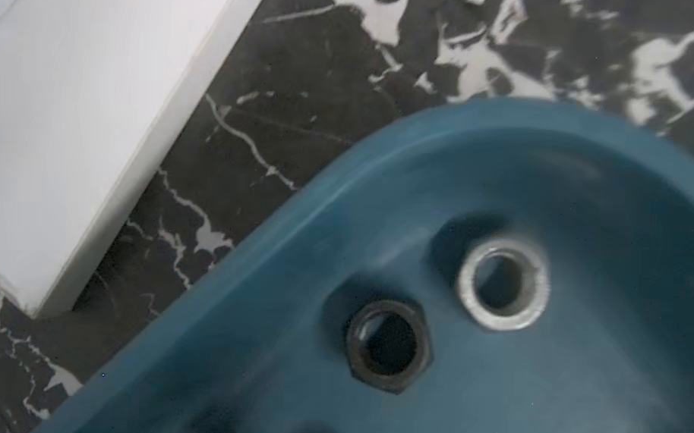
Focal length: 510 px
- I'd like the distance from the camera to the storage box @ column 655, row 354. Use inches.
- 5.6 in
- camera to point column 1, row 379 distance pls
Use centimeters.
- 17.2 cm
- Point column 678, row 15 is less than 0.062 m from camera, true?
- no
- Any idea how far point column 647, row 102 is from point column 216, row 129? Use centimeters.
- 13.2 cm
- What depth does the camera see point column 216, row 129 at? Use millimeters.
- 167 mm
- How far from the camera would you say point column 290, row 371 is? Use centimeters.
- 15.6 cm
